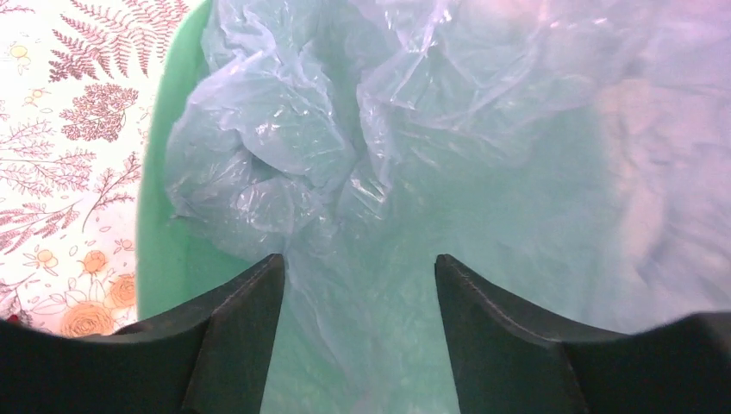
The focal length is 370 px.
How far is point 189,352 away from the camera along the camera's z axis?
6.8 cm

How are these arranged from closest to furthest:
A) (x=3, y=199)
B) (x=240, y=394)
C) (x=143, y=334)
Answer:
(x=143, y=334), (x=240, y=394), (x=3, y=199)

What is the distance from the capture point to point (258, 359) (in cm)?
11.2

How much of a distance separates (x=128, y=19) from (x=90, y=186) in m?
0.176

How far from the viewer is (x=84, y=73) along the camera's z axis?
0.354 metres

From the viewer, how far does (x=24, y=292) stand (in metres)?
0.316

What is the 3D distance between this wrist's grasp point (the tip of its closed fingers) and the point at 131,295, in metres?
0.293

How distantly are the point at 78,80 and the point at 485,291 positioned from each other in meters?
0.425

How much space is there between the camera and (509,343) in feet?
0.245

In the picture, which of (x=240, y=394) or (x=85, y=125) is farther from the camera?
(x=85, y=125)

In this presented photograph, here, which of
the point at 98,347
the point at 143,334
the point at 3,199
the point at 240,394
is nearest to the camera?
the point at 98,347

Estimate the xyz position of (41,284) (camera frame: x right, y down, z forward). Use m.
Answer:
(-0.284, 0.064, 0.320)

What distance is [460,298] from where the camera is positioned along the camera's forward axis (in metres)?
0.112

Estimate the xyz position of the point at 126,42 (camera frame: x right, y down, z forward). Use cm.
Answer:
(-24.3, -17.0, 36.9)

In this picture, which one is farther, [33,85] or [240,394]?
[33,85]

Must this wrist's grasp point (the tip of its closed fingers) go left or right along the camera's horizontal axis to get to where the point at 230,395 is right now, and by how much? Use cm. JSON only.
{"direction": "left", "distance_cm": 3.1}

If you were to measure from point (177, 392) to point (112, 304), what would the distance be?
338 millimetres

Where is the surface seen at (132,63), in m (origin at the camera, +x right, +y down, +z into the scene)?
(-0.236, -0.148, 0.368)

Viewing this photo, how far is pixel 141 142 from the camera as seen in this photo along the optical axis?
1.182 feet

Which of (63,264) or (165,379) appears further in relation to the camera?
(63,264)

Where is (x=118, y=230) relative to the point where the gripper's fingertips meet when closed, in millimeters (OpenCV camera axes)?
(-230, 0, 194)

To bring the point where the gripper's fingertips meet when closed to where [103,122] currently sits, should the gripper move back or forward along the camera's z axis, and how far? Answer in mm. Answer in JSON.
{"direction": "forward", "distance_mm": 203}

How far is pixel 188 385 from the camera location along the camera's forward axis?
6.8cm

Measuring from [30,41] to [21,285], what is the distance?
0.226 m

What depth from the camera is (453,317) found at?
0.120 m

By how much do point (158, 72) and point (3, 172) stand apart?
160 millimetres

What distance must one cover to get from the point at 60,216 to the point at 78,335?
10.7 cm
